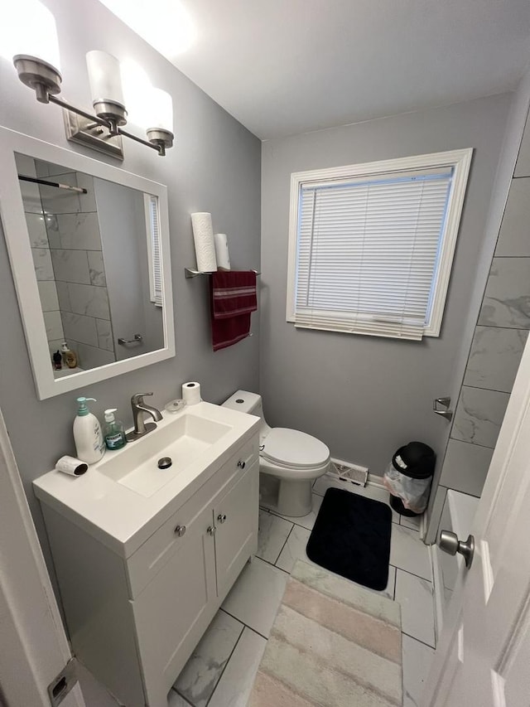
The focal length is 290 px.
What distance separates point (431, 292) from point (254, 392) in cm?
140

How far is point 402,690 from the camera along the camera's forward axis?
3.65ft

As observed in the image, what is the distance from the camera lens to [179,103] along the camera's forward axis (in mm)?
1267

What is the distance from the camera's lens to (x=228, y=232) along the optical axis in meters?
1.69

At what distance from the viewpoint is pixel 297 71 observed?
1253 millimetres

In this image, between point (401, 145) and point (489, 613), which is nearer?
point (489, 613)

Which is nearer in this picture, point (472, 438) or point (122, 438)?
point (122, 438)

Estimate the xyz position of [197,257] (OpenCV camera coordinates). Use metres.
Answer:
(-0.33, -0.47, 1.42)

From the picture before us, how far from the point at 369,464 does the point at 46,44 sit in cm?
252

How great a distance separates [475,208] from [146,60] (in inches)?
64.6

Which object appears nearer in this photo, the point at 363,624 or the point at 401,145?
the point at 363,624

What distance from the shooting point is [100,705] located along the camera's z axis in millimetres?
1063

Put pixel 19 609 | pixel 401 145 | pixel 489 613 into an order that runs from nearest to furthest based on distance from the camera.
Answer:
pixel 19 609
pixel 489 613
pixel 401 145

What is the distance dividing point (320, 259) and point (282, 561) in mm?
1839

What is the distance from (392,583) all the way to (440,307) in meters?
1.51

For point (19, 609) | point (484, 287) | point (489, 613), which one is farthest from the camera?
point (484, 287)

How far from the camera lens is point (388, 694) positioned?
1.10 meters

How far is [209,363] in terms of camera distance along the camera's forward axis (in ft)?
5.60

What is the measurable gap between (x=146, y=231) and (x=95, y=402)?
728 millimetres

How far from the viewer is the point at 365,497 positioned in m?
2.05

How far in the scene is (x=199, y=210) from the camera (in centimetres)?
145

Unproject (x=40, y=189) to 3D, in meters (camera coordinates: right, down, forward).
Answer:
(-0.68, -0.50, 0.88)

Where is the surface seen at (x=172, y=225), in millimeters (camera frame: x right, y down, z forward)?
(-425, -591, 1326)
